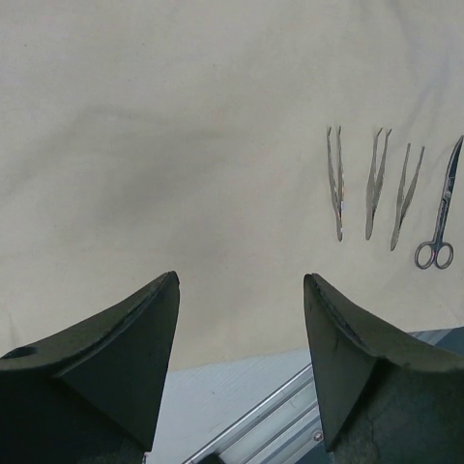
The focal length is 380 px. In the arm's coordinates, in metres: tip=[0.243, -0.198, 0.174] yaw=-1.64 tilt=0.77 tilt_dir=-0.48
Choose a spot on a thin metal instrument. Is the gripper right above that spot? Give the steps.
Thin metal instrument: at (402, 202)
Going straight down, the gripper lands at: (178, 222)
Gap right in the image: about 0.213 m
Gap up in the image: about 0.009 m
Image right, in the arm's axes = (cos(yaw), sin(yaw)) = (cos(-1.64), sin(-1.64)) = (-0.069, -0.998)
Image up, in the arm's axes = (-sin(yaw), cos(yaw)) = (0.998, -0.069)
Move = gap right * image right + gap up * image up = 0.213 * (-0.069, -0.998) + 0.009 * (0.998, -0.069) = (-0.006, -0.213) m
Target = tip + move = (0.243, -0.198) + (-0.006, -0.213) = (0.237, -0.411) m
Distance to move = sqrt((-0.006)^2 + (-0.213)^2) = 0.213 m
Lined up (within 0.02 m)? 0.213 >= 0.02, so no
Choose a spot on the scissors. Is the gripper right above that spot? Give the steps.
Scissors: at (436, 246)
Going straight down, the gripper lands at: (178, 222)
Gap right in the image: about 0.264 m
Gap up in the image: about -0.038 m
Image right, in the arm's axes = (cos(yaw), sin(yaw)) = (cos(-1.64), sin(-1.64)) = (-0.069, -0.998)
Image up, in the arm's axes = (-sin(yaw), cos(yaw)) = (0.998, -0.069)
Move = gap right * image right + gap up * image up = 0.264 * (-0.069, -0.998) + (-0.038) * (0.998, -0.069) = (-0.056, -0.261) m
Target = tip + move = (0.243, -0.198) + (-0.056, -0.261) = (0.187, -0.459) m
Distance to move = sqrt((-0.056)^2 + (-0.261)^2) = 0.267 m
Lined up (within 0.02 m)? 0.267 >= 0.02, so no
